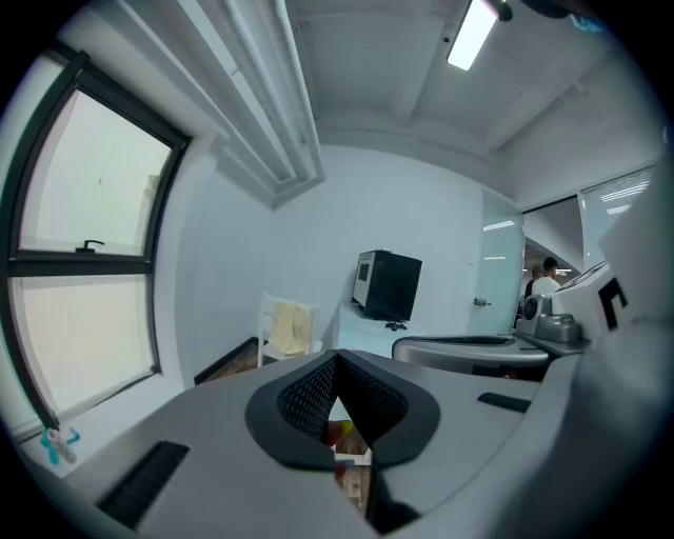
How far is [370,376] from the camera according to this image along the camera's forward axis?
0.07 meters

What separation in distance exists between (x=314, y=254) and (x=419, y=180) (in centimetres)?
149.4

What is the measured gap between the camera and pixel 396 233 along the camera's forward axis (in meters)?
1.59

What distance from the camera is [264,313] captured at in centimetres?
90.7

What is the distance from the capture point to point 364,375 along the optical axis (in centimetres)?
7.5

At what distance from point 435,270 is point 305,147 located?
2.11 m

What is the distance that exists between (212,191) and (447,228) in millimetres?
2201

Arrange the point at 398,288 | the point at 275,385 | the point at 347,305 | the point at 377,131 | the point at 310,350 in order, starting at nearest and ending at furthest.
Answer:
the point at 275,385, the point at 310,350, the point at 398,288, the point at 347,305, the point at 377,131

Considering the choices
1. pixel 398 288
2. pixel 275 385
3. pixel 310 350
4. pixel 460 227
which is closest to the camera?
pixel 275 385

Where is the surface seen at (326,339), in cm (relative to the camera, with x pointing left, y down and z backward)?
(10.0, 72.9, -161.8)

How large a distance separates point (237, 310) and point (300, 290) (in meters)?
0.66

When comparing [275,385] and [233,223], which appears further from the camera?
[233,223]

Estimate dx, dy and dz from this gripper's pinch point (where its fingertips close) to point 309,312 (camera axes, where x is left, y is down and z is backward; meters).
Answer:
(0.158, 0.171, -0.742)

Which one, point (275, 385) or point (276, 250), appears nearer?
point (275, 385)

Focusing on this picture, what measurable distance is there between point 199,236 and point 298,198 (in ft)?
3.72

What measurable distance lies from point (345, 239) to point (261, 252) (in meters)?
0.92

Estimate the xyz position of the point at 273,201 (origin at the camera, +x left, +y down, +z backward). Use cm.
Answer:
(72.9, -81.1, -168.1)

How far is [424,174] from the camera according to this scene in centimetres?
158.4

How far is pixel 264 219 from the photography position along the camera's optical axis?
1.58 meters

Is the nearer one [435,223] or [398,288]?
[398,288]

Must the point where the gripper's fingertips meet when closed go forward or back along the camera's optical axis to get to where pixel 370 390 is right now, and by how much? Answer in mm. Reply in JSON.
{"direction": "back", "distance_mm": 41}

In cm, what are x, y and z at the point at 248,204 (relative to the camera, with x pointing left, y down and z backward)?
(79.8, -60.5, -126.8)

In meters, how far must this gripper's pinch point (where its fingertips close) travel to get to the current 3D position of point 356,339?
0.67

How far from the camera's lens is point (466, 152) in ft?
5.17

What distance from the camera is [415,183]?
1587mm

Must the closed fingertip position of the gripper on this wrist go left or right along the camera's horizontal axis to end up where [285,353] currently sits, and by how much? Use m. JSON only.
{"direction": "left", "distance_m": 0.297}

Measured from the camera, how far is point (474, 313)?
1.49 metres
